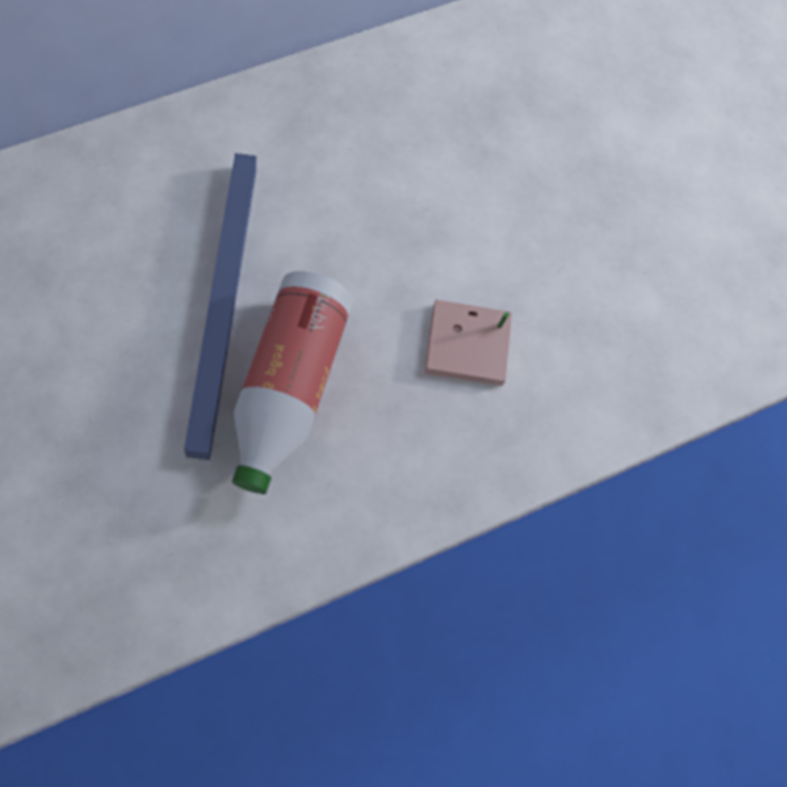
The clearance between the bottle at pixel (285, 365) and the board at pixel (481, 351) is 0.074 m.
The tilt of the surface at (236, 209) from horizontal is 0 degrees.
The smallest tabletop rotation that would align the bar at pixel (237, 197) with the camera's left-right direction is 85 degrees.
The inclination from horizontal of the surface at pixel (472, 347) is 0 degrees.
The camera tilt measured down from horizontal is 69 degrees.
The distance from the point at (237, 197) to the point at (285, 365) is 0.188 m.
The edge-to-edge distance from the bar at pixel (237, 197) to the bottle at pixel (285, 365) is 0.017 m.
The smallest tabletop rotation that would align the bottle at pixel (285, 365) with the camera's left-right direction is 74 degrees.
